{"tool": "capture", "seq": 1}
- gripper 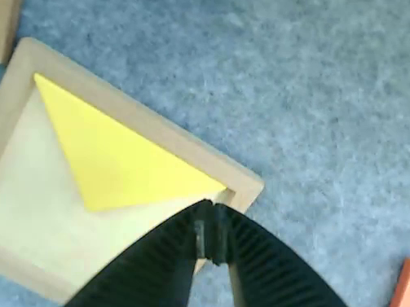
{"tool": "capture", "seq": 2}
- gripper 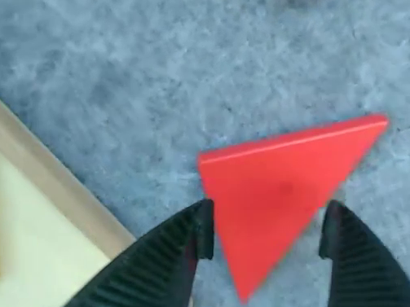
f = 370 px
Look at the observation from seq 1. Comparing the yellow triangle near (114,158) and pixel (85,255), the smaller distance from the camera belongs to the yellow triangle near (114,158).
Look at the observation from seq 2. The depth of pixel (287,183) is 13.0 centimetres.
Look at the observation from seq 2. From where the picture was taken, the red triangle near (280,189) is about 13.2 centimetres away.
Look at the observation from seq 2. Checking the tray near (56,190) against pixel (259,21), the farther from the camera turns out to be the tray near (56,190).
